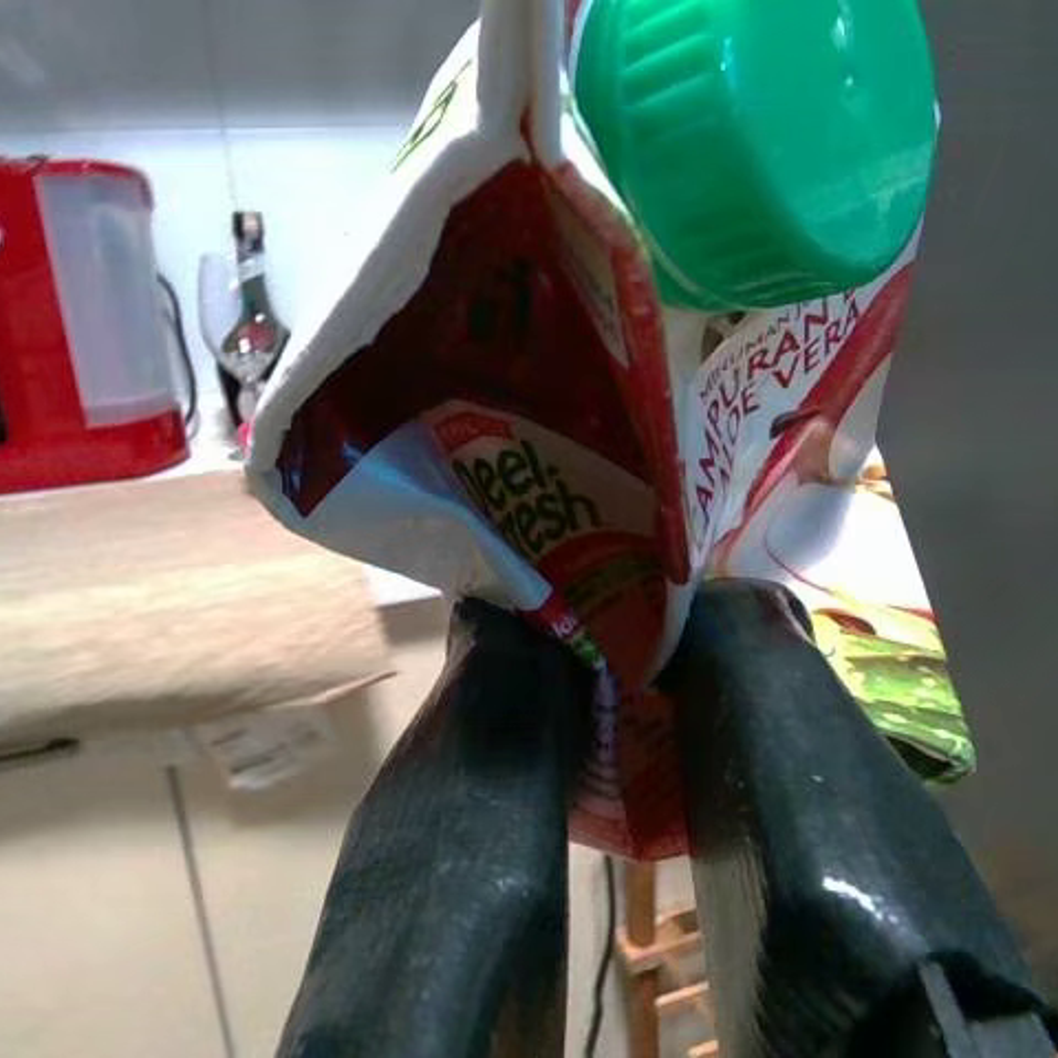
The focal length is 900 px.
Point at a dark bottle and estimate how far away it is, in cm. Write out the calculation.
Pixel: (256, 340)
Endpoints: (243, 420), (264, 241)
Span in the image = sqrt((264 - 243)**2 + (420 - 241)**2) = 180 px
Real span ~ 18.9 cm
Distance from the camera = focal length * real span / span in the image = 900 * 18.9 / 180 = 94.5 cm
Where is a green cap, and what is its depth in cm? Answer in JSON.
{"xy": [761, 126], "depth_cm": 6.1}
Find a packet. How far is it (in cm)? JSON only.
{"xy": [505, 428], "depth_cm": 7.5}
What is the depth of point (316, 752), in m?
0.614
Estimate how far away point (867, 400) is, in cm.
12.8
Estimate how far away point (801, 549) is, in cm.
12.6
